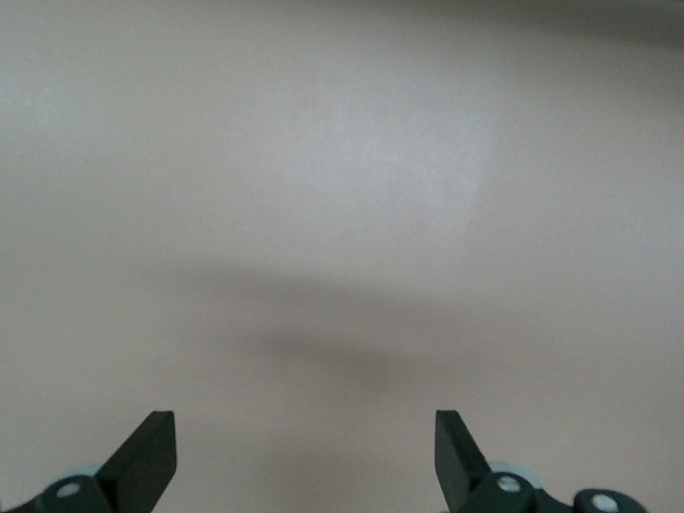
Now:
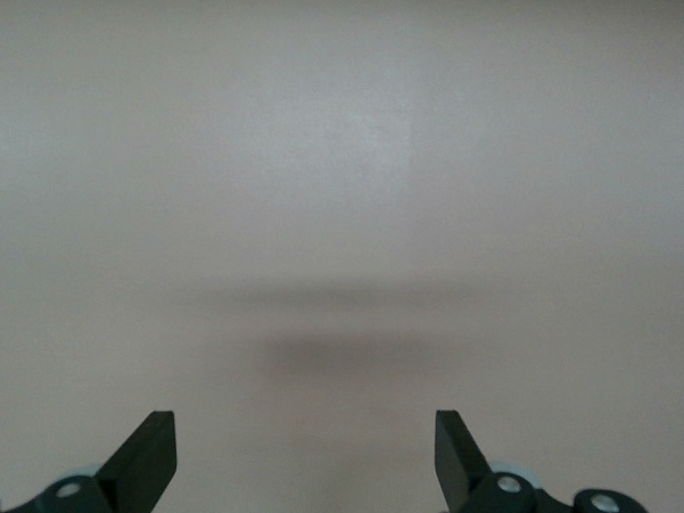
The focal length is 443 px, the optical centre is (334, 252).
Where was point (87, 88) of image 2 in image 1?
[151, 90]
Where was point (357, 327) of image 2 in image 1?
[384, 383]
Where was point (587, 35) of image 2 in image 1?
[676, 131]
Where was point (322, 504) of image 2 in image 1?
out of view
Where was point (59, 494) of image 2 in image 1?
on the gripper
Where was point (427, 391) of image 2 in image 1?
hidden
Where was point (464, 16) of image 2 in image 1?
[554, 89]
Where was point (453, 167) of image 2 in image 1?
[513, 239]
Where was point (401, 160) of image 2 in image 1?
[461, 222]
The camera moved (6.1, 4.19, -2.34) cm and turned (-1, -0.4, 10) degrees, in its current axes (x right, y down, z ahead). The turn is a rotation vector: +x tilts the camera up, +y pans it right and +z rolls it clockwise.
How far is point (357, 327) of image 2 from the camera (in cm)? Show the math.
Match in image 1: (384, 383)
Lens distortion: small
With the camera's turn undone = (384, 383) rotated by (1, 0.4, -10) degrees = (408, 364)
Parallax in x = 408 − 357 = 51 px
Pixels from centre = 408 − 334 = 74 px
Depth = (focal length × move right − pixels from centre × move ahead) ÷ parallax = (443 × 6.1 − 74 × (-2.34)) ÷ 51 = (2702.3 − (-173.16)) ÷ 51 = 2875.46 ÷ 51 = 56.4 cm
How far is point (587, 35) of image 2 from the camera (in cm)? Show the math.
Match in image 1: (676, 131)
Lens distortion: small
With the camera's turn undone = (676, 131) rotated by (1, 0.4, -10) degrees = (656, 63)
Parallax in x = 656 − 587 = 69 px
Pixels from centre = 656 − 334 = 322 px
Depth = (focal length × move right − pixels from centre × move ahead) ÷ parallax = (443 × 6.1 − 322 × (-2.34)) ÷ 69 = (2702.3 − (-753.48)) ÷ 69 = 3455.78 ÷ 69 = 50.1 cm
